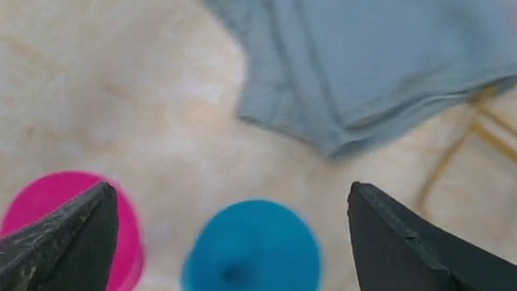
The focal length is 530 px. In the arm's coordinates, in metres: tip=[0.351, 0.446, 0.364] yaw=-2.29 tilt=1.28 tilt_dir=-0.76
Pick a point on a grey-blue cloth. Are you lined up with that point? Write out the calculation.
Grey-blue cloth: pixel (363, 40)
Where the gripper would land if lowered straight down: (192, 271)
Error right in the picture ~ 0.172 m
Error up in the picture ~ 0.247 m
Picture right, in the arm's axes = (cos(yaw), sin(yaw)) = (cos(-2.29), sin(-2.29)) = (-0.659, -0.752)
Picture up, in the arm's axes = (-sin(yaw), cos(yaw)) = (0.752, -0.659)
Move = error right * picture right + error up * picture up = 0.172 * (-0.659, -0.752) + 0.247 * (0.752, -0.659) = (0.072, -0.292) m
Target = tip + move = (0.351, 0.446) + (0.072, -0.292) = (0.423, 0.154) m
Distance to move = sqrt(0.072**2 + (-0.292)**2) = 0.301 m
Lined up (within 0.02 m)? 0.301 >= 0.02, so no
